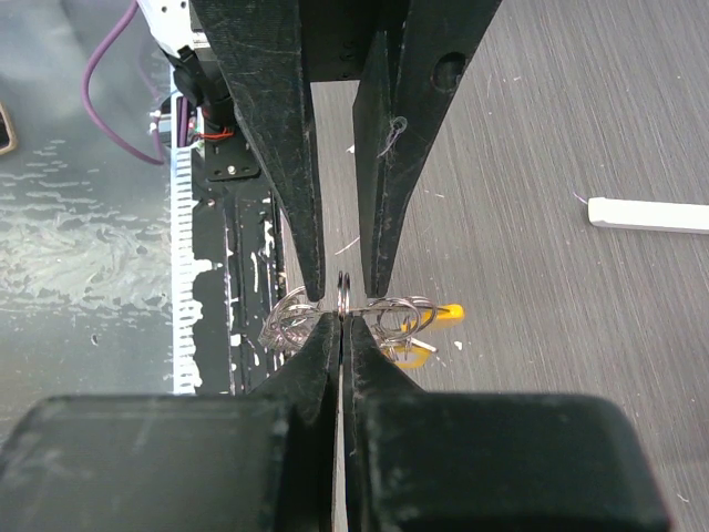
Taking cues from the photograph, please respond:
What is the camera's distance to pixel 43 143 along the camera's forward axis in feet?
1.899

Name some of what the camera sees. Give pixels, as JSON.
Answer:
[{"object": "keyring", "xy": [343, 290]}]

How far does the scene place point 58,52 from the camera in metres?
0.617

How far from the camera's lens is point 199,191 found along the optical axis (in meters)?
0.551

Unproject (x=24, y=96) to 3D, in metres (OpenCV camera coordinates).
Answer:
(-0.451, -0.242, 0.599)

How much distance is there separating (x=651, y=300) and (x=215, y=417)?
1.932 feet

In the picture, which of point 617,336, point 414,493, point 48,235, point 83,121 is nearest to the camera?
point 414,493

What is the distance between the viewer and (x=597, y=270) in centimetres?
50.9

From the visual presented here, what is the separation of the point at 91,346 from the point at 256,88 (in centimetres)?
51.3

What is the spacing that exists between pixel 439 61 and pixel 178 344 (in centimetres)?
47.9

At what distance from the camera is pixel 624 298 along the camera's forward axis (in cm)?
50.0

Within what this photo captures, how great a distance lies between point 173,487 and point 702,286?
633mm

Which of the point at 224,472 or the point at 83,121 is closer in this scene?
the point at 224,472

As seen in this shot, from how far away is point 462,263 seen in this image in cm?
51.8

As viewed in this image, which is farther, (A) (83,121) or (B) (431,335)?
(A) (83,121)

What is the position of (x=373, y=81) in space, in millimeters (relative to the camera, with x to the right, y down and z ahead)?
(7, -52, 120)

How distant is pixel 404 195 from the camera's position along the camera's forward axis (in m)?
0.126

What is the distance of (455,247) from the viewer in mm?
523
